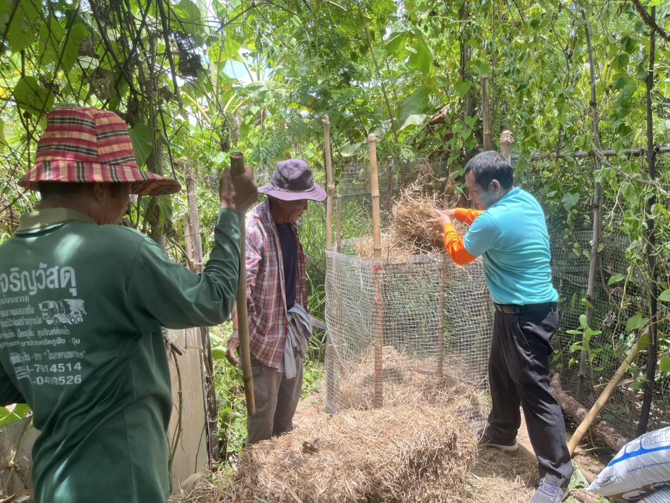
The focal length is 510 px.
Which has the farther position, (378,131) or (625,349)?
(378,131)

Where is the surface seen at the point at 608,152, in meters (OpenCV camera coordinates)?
(1.94, -0.70, 3.60)

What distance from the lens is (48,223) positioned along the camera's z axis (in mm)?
1423

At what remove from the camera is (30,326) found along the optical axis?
140 cm

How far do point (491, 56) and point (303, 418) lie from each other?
150 inches

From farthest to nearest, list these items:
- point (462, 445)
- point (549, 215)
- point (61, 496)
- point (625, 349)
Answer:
point (549, 215)
point (625, 349)
point (462, 445)
point (61, 496)

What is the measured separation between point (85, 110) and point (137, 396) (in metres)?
0.86

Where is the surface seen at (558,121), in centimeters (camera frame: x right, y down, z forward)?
(161, -94, 367)

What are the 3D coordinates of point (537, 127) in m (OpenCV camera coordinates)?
(1.76, -1.08, 4.43)

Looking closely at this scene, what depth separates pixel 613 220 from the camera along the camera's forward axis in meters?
3.84

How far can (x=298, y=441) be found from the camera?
2.71 metres

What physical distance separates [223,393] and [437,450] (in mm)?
2272

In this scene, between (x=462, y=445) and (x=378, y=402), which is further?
(x=378, y=402)

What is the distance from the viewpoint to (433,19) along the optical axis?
4.61m

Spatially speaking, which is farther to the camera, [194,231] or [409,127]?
[409,127]

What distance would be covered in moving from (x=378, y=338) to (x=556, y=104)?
209 centimetres

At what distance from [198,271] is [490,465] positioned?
2.51 meters

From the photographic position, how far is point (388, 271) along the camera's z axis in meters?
4.01

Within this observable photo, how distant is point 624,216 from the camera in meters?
3.11

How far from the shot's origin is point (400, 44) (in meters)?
5.16

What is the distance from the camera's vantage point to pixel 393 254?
13.3ft

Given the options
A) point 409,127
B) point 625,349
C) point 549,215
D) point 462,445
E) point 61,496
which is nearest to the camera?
point 61,496

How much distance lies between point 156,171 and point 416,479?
6.73ft
